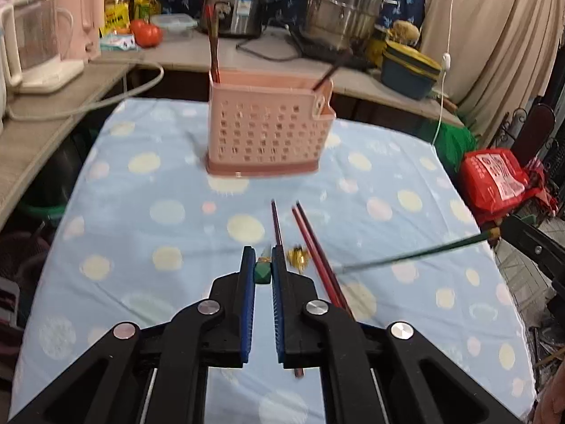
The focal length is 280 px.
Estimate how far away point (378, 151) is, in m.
0.548
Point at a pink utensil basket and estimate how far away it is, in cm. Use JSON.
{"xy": [268, 124], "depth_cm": 37.3}
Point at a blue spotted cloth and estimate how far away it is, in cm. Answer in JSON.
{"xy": [149, 230], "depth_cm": 32.3}
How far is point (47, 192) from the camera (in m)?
0.501
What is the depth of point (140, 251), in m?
0.298
